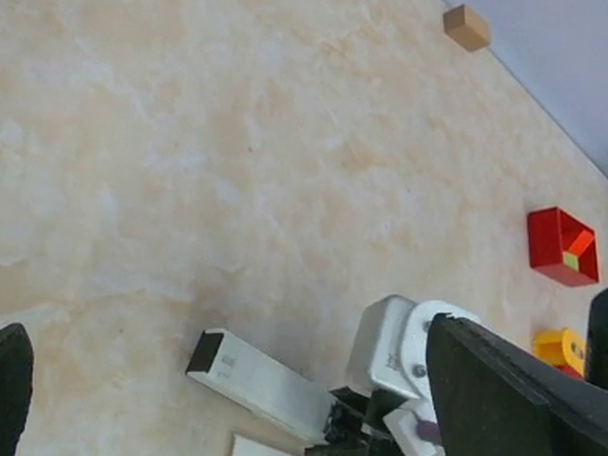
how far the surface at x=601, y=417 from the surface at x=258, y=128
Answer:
396 millimeters
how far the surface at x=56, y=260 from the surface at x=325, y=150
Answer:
248 millimeters
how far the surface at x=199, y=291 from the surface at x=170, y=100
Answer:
123 millimeters
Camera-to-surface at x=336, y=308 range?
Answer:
498 millimeters
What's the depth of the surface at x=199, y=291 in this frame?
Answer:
407 millimeters
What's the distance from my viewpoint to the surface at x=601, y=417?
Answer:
101 millimeters
